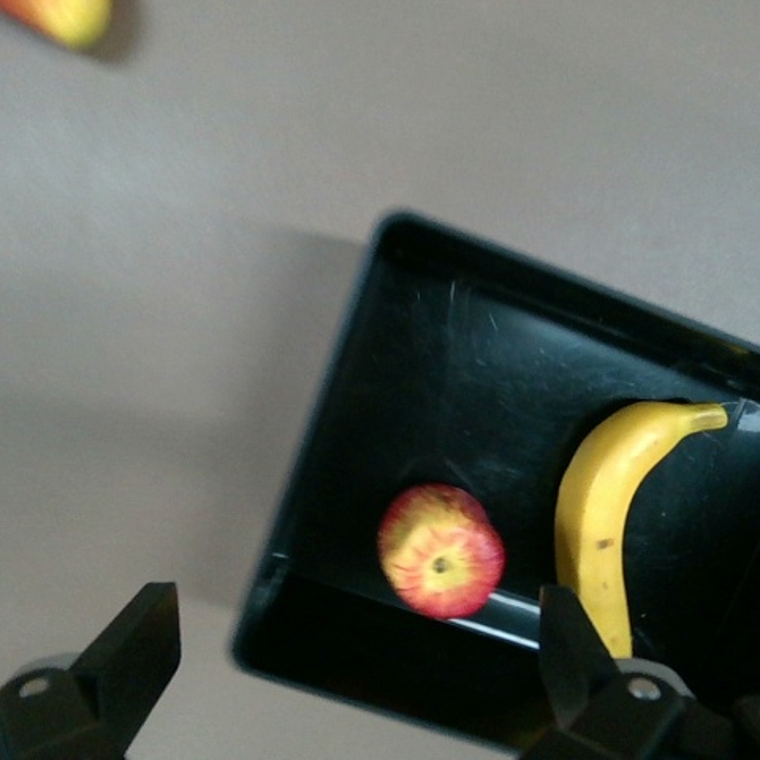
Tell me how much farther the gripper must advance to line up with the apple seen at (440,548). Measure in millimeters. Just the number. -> 170
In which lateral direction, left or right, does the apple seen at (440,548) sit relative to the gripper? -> right
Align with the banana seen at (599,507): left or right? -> right
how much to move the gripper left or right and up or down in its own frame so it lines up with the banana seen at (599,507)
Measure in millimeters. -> right by 129; down by 27
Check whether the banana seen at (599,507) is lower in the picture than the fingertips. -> no
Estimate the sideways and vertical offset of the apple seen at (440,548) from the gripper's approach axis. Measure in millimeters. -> right by 34; down by 42
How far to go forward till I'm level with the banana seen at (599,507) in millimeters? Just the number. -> 197
